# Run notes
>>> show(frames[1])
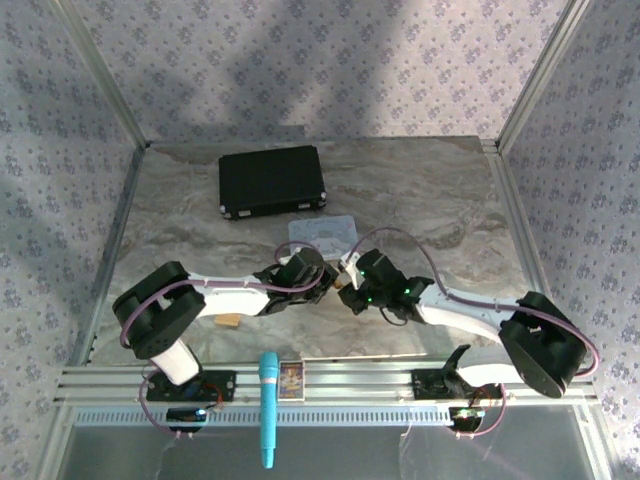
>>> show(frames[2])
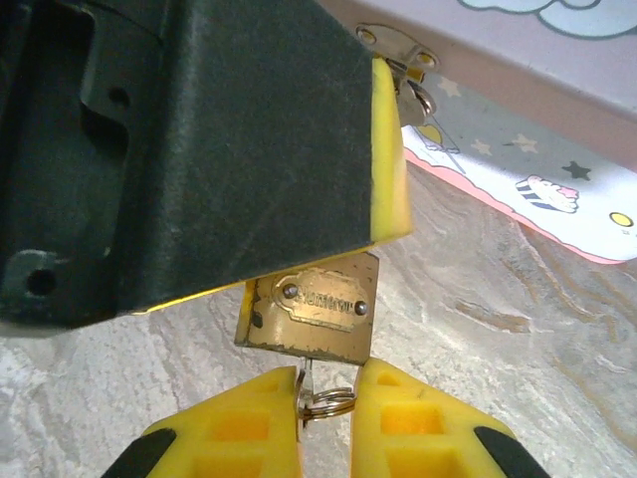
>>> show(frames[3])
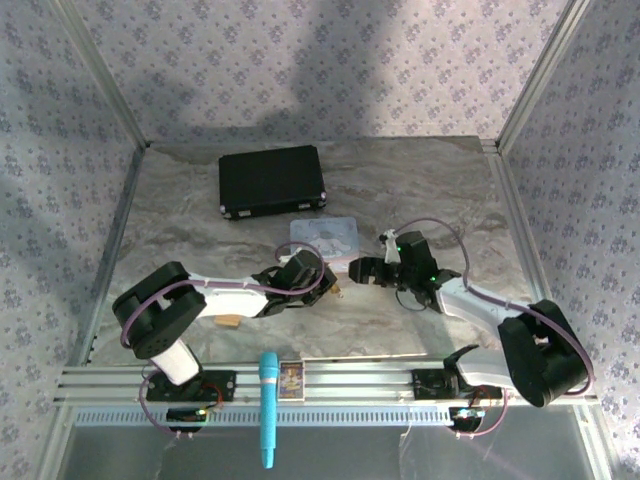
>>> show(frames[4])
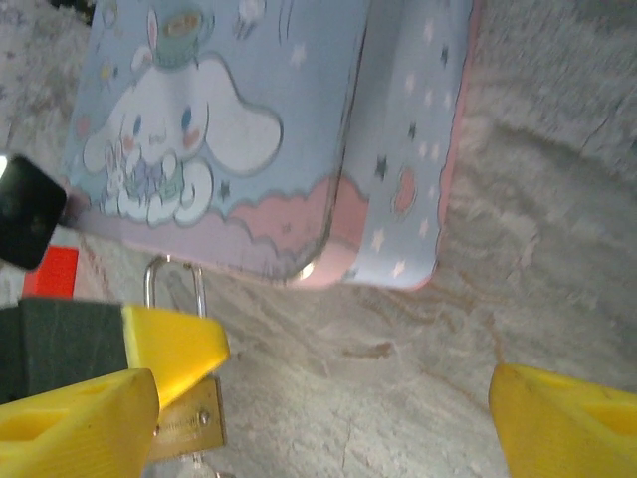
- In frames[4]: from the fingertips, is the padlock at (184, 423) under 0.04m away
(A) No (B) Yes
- A
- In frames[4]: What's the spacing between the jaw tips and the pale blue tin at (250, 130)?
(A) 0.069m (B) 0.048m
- A
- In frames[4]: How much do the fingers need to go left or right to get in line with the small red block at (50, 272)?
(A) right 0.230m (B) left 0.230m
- B
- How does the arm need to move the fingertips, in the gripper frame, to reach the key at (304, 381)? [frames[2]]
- Left 0.005m, then up 0.008m, then back 0.006m.
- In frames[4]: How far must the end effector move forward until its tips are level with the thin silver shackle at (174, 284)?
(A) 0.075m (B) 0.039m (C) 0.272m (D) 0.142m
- D
